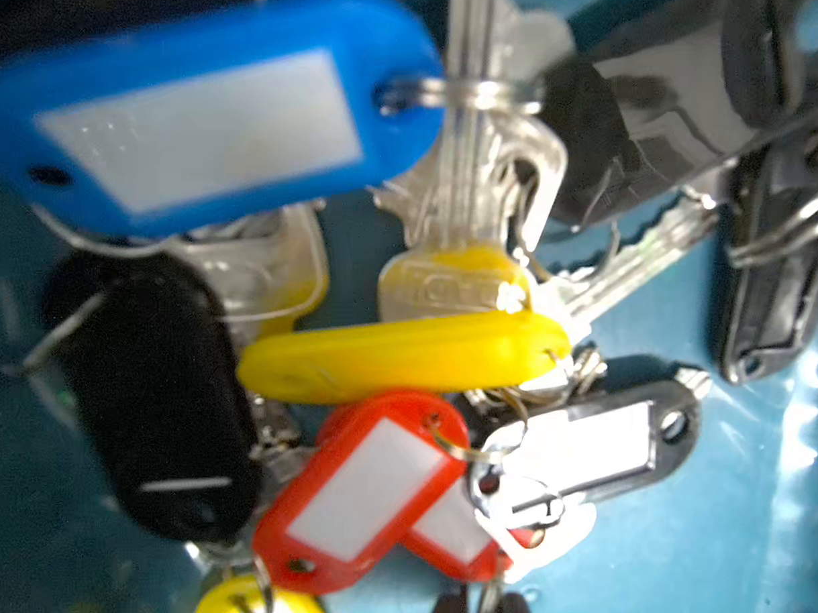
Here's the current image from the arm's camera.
I'm trying to figure out the layout here. Is the red-tagged key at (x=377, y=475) on the left or the right of the blue tag in the photo? right
Can you confirm whether the red-tagged key is wider than 1 centimetre? yes
With respect to the blue tag, does the red-tagged key appear down or up in the frame? down
In camera depth, does carrying the blue tag to the red-tagged key take it farther from the lens or closer to the lens? farther
